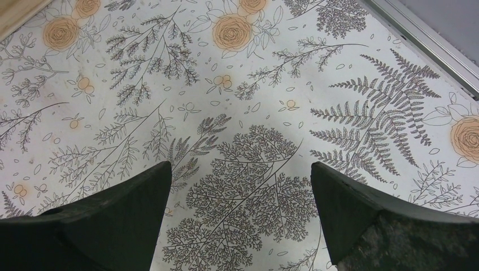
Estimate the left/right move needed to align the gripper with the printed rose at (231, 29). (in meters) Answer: left 0.010
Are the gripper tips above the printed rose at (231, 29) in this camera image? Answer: no
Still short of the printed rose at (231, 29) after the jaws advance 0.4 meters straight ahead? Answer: no
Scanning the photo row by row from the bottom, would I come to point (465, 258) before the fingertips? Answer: yes
